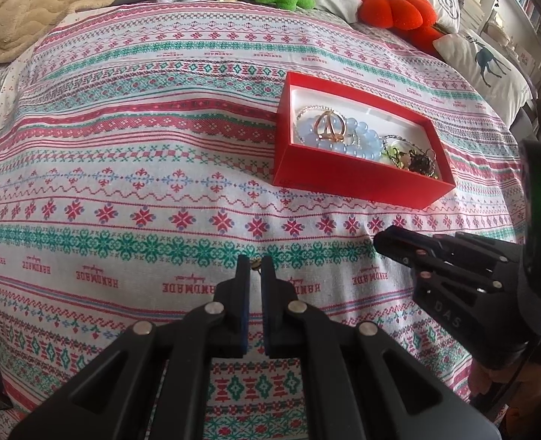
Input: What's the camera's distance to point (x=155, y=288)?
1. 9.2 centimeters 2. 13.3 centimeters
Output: 2. 13.3 centimeters
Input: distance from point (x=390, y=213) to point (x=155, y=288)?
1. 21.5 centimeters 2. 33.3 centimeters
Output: 1. 21.5 centimeters
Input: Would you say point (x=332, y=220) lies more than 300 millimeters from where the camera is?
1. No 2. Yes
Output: 1. No
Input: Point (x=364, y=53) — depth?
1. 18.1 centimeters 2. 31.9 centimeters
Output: 2. 31.9 centimeters
